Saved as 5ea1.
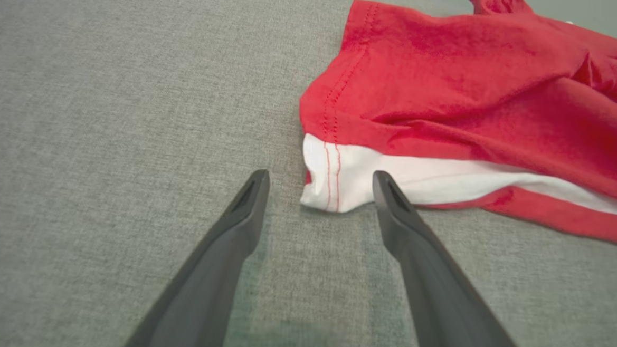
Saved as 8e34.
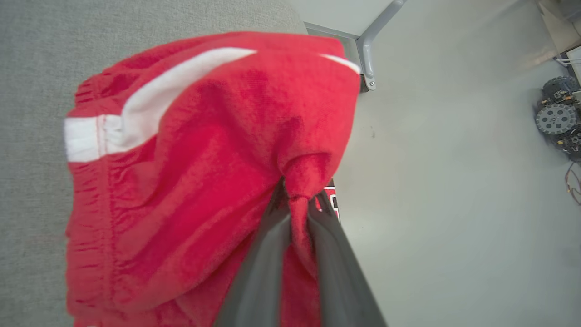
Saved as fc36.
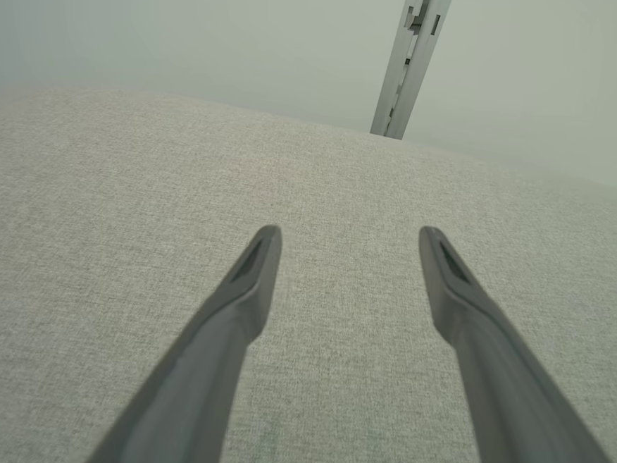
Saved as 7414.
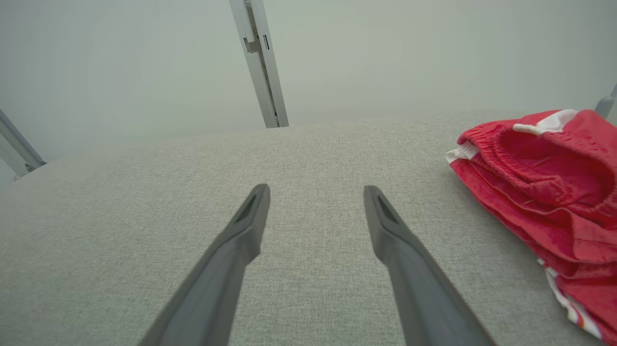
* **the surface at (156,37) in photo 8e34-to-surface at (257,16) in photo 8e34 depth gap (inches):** 3
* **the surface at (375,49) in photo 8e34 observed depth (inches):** 37
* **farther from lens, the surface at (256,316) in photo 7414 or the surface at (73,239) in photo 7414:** surface at (73,239) in photo 7414
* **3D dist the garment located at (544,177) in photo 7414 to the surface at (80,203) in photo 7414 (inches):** 20
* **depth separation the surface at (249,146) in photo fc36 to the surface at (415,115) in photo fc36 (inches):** 14
